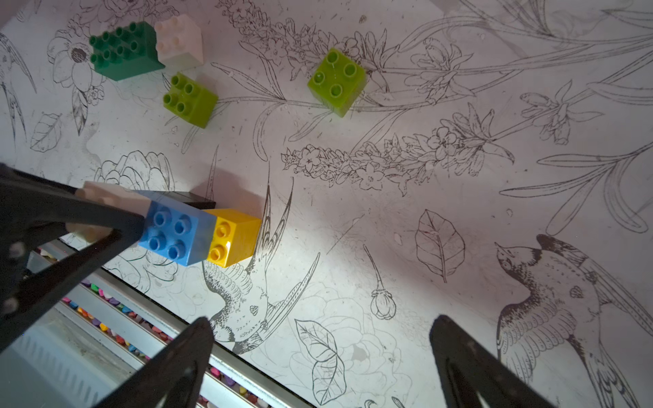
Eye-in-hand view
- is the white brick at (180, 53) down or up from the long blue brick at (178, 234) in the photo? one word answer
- up
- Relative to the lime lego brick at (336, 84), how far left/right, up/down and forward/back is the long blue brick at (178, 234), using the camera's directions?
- left: 0.102 m; down: 0.097 m; back: 0.019 m
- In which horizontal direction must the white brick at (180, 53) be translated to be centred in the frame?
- right
